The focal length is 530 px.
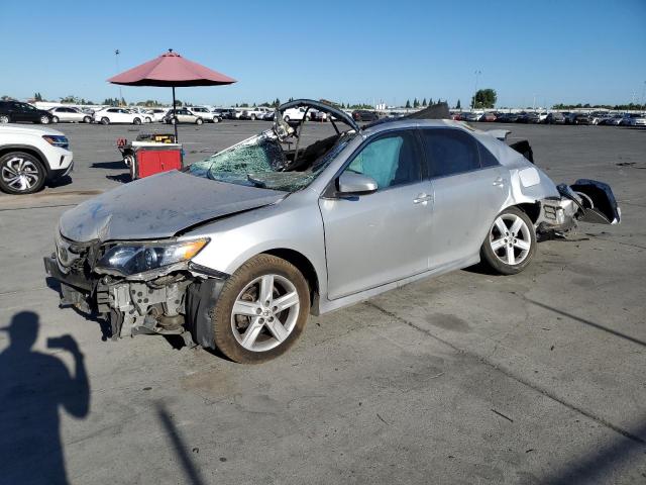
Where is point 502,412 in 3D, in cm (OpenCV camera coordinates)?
(103, 98, 306)

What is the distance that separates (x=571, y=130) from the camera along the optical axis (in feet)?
137

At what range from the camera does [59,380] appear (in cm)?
341

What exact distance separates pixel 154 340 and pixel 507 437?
8.34 ft

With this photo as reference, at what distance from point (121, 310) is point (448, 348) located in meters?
2.26

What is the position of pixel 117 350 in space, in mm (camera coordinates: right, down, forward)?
(-1475, 772, 3828)

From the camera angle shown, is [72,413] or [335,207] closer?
[72,413]

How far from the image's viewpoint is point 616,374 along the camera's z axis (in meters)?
3.49

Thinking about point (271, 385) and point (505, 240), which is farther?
point (505, 240)

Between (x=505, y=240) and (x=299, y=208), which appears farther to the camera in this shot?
(x=505, y=240)

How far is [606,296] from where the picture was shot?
489 centimetres

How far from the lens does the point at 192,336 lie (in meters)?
3.43

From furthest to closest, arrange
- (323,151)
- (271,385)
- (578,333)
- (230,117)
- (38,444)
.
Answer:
(230,117) → (323,151) → (578,333) → (271,385) → (38,444)

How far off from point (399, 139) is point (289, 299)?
175cm

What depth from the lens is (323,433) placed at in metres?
2.88

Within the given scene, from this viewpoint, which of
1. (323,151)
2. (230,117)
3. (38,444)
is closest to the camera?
(38,444)

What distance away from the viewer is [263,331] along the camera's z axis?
147 inches

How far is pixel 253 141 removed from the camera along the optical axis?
5285 mm

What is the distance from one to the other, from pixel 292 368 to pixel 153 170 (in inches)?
302

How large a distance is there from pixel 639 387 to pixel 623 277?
2438 millimetres

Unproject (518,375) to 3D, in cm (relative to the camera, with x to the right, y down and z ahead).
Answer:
(128, 87, 348)

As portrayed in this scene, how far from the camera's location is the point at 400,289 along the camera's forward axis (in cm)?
500

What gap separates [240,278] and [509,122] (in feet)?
221
